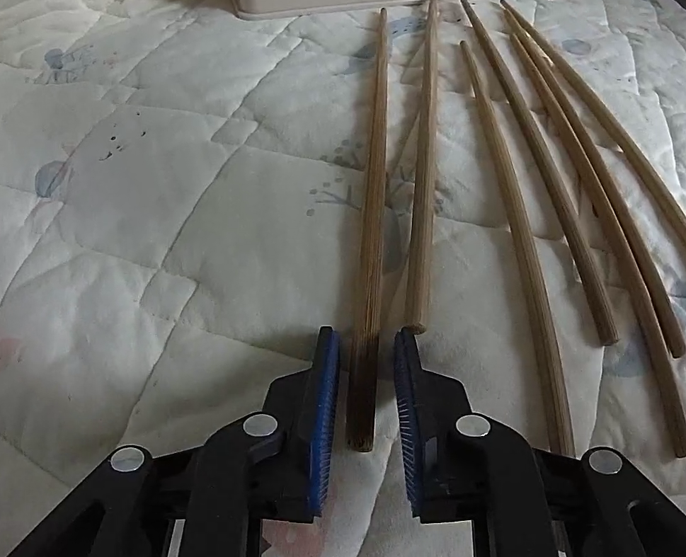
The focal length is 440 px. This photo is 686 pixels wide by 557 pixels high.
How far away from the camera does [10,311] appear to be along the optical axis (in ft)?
0.423

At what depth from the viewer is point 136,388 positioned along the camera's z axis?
120 mm

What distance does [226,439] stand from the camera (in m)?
0.076

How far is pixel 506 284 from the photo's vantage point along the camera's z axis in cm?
14.0

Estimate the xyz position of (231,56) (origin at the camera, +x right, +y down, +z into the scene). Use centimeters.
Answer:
(-6.0, -11.5, 20.4)

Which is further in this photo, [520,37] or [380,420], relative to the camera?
[520,37]

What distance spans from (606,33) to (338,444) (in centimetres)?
32.2

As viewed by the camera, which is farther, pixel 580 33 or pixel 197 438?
pixel 580 33

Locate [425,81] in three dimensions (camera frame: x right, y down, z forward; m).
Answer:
(0.039, -0.093, 0.190)

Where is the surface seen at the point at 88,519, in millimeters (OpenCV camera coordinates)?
(-44, 43, 57)

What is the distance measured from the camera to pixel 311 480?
73mm

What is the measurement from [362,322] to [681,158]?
19.5 cm

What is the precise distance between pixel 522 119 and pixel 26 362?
22.5 cm

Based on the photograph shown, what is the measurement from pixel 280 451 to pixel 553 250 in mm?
119

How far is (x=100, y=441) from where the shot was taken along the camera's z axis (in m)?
0.110

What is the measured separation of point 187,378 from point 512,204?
12.7cm

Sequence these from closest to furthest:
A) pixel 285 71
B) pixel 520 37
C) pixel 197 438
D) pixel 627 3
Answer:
pixel 197 438, pixel 285 71, pixel 520 37, pixel 627 3

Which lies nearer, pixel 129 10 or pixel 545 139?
pixel 545 139

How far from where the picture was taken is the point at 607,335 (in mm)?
127

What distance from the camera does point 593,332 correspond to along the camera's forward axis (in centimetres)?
13.1

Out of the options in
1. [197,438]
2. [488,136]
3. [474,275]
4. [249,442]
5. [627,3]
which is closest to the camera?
[249,442]

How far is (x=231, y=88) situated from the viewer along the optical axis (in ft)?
0.619
